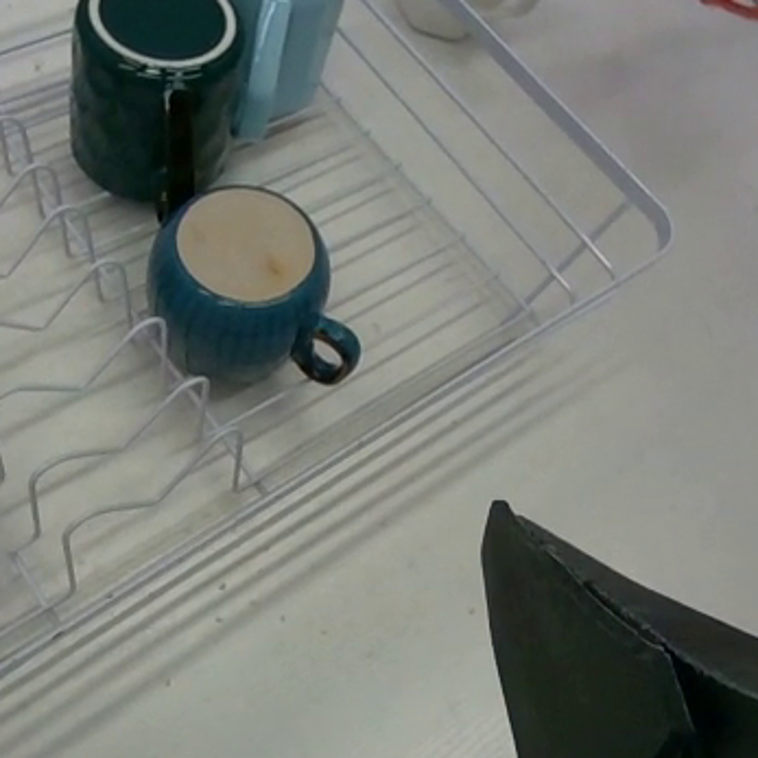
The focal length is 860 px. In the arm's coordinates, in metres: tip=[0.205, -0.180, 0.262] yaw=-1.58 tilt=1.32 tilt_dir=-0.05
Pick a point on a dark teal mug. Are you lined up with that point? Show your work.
Dark teal mug: at (158, 33)
Spot straight below the gripper: (156, 740)
Gap right in the picture ≈ -0.025 m
Gap up in the picture ≈ 0.298 m
Picture right, in the arm's axes = (cos(yaw), sin(yaw)) = (cos(-1.58), sin(-1.58)) = (-0.009, -1.000)
Picture up, in the arm's axes = (-sin(yaw), cos(yaw)) = (1.000, -0.009)
Move = gap right · picture right + gap up · picture up = -0.025 · (-0.009, -1.000) + 0.298 · (1.000, -0.009) = (0.298, 0.022) m
Goal = tip + move = (0.205, -0.180) + (0.298, 0.022) = (0.503, -0.158) m
Length of the move = √(0.298² + 0.022²) = 0.299 m
Lined up (within 0.02 m)? 0.299 ≥ 0.02, so no
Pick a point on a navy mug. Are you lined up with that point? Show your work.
Navy mug: at (241, 263)
Spot straight below the gripper: (156, 740)
Gap right in the picture ≈ 0.020 m
Gap up in the picture ≈ 0.186 m
Picture right, in the arm's axes = (cos(yaw), sin(yaw)) = (cos(-1.58), sin(-1.58)) = (-0.009, -1.000)
Picture up, in the arm's axes = (-sin(yaw), cos(yaw)) = (1.000, -0.009)
Move = gap right · picture right + gap up · picture up = 0.020 · (-0.009, -1.000) + 0.186 · (1.000, -0.009) = (0.186, -0.022) m
Goal = tip + move = (0.205, -0.180) + (0.186, -0.022) = (0.391, -0.202) m
Length of the move = √(0.186² + (-0.022)²) = 0.187 m
Lined up (within 0.02 m)? 0.187 ≥ 0.02, so no
